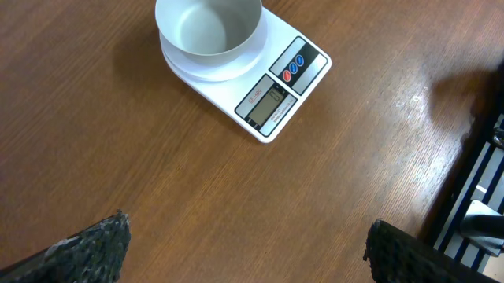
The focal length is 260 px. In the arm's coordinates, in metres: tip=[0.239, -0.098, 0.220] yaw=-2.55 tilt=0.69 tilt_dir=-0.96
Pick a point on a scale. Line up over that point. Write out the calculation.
Scale: at (257, 86)
Where the gripper would land: (253, 211)
Offset right in the picture ~ 0.004 m
Offset up in the picture ~ 0.158 m
Picture right, in the arm's axes = (cos(yaw), sin(yaw)) = (cos(-2.55), sin(-2.55)) = (-0.830, -0.558)
Picture up, in the arm's axes = (-sin(yaw), cos(yaw)) = (0.558, -0.830)
Move = offset right * picture right + offset up * picture up = 0.004 * (-0.830, -0.558) + 0.158 * (0.558, -0.830) = (0.085, -0.133) m
Goal = tip + move = (0.239, -0.098) + (0.085, -0.133) = (0.324, -0.231) m
Distance to move = sqrt(0.085**2 + (-0.133)**2) = 0.158 m
Lined up already (within 0.02 m)? 0.158 >= 0.02, so no
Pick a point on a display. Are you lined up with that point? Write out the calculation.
Display: at (270, 102)
Where the gripper would land: (253, 211)
Offset right in the picture ~ 0.020 m
Offset up in the picture ~ 0.137 m
Picture right, in the arm's axes = (cos(yaw), sin(yaw)) = (cos(-2.55), sin(-2.55)) = (-0.830, -0.558)
Picture up, in the arm's axes = (-sin(yaw), cos(yaw)) = (0.558, -0.830)
Move = offset right * picture right + offset up * picture up = 0.020 * (-0.830, -0.558) + 0.137 * (0.558, -0.830) = (0.060, -0.125) m
Goal = tip + move = (0.239, -0.098) + (0.060, -0.125) = (0.299, -0.223) m
Distance to move = sqrt(0.060**2 + (-0.125)**2) = 0.139 m
Lined up (within 0.02 m)? 0.139 >= 0.02, so no
